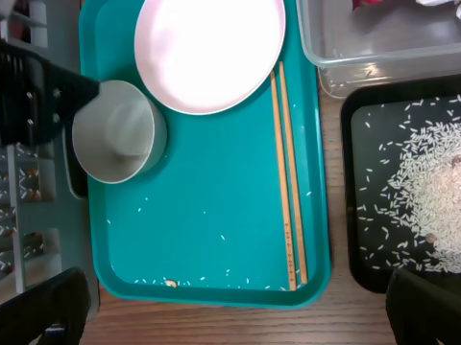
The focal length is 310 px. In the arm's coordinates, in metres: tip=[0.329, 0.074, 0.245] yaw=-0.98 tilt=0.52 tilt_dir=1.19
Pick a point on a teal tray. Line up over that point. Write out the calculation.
Teal tray: pixel (201, 239)
Spot straight below the gripper: (309, 202)
Error right in the image ≈ -0.127 m
Error up in the image ≈ -0.049 m
Image right, in the arm's axes = (cos(yaw), sin(yaw)) = (cos(-0.98), sin(-0.98)) = (0.557, -0.830)
Image up, in the arm's axes = (-sin(yaw), cos(yaw)) = (0.830, 0.557)
Move = error right × image right + error up × image up = -0.127 × (0.557, -0.830) + (-0.049) × (0.830, 0.557) = (-0.111, 0.078) m
Target = tip + move = (0.329, 0.074) + (-0.111, 0.078) = (0.218, 0.152) m
Distance to move = √((-0.111)² + 0.078²) = 0.136 m
Lined up before the move (within 0.02 m)? 0.136 ≥ 0.02, so no
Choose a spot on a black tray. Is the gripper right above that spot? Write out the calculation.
Black tray: pixel (353, 192)
Spot straight below the gripper: (309, 202)
Error right in the image ≈ 0.044 m
Error up in the image ≈ 0.013 m
Image right, in the arm's axes = (cos(yaw), sin(yaw)) = (cos(-0.98), sin(-0.98)) = (0.557, -0.830)
Image up, in the arm's axes = (-sin(yaw), cos(yaw)) = (0.830, 0.557)
Move = error right × image right + error up × image up = 0.044 × (0.557, -0.830) + 0.013 × (0.830, 0.557) = (0.035, -0.029) m
Target = tip + move = (0.329, 0.074) + (0.035, -0.029) = (0.364, 0.045) m
Distance to move = √(0.035² + (-0.029)²) = 0.045 m
Lined up (within 0.02 m)? 0.045 ≥ 0.02, so no
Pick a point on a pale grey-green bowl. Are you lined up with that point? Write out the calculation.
Pale grey-green bowl: pixel (120, 129)
Spot straight below the gripper: (309, 202)
Error right in the image ≈ -0.245 m
Error up in the image ≈ 0.086 m
Image right, in the arm's axes = (cos(yaw), sin(yaw)) = (cos(-0.98), sin(-0.98)) = (0.557, -0.830)
Image up, in the arm's axes = (-sin(yaw), cos(yaw)) = (0.830, 0.557)
Move = error right × image right + error up × image up = -0.245 × (0.557, -0.830) + 0.086 × (0.830, 0.557) = (-0.065, 0.251) m
Target = tip + move = (0.329, 0.074) + (-0.065, 0.251) = (0.264, 0.325) m
Distance to move = √((-0.065)² + 0.251²) = 0.259 m
Lined up (within 0.02 m)? 0.259 ≥ 0.02, so no
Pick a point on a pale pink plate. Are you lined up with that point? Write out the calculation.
Pale pink plate: pixel (210, 50)
Spot straight below the gripper: (309, 202)
Error right in the image ≈ -0.116 m
Error up in the image ≈ 0.175 m
Image right, in the arm's axes = (cos(yaw), sin(yaw)) = (cos(-0.98), sin(-0.98)) = (0.557, -0.830)
Image up, in the arm's axes = (-sin(yaw), cos(yaw)) = (0.830, 0.557)
Move = error right × image right + error up × image up = -0.116 × (0.557, -0.830) + 0.175 × (0.830, 0.557) = (0.081, 0.194) m
Target = tip + move = (0.329, 0.074) + (0.081, 0.194) = (0.410, 0.268) m
Distance to move = √(0.081² + 0.194²) = 0.210 m
Lined up (within 0.02 m)? 0.210 ≥ 0.02, so no
